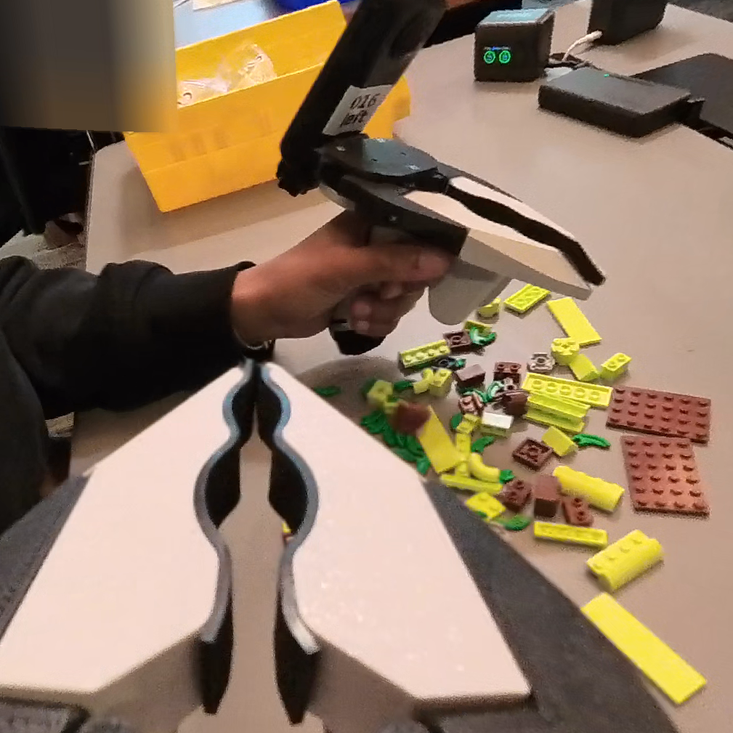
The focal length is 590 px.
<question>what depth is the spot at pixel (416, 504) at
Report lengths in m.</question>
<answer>0.091 m</answer>
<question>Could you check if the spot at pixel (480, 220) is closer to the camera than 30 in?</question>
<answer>yes</answer>
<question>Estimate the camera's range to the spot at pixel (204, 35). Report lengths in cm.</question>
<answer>90.2 cm</answer>
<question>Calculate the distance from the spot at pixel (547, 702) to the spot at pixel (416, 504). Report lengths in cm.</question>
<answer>3.3 cm</answer>
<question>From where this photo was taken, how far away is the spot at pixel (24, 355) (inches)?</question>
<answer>15.6 in</answer>
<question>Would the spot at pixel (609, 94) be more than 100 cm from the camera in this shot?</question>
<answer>no</answer>
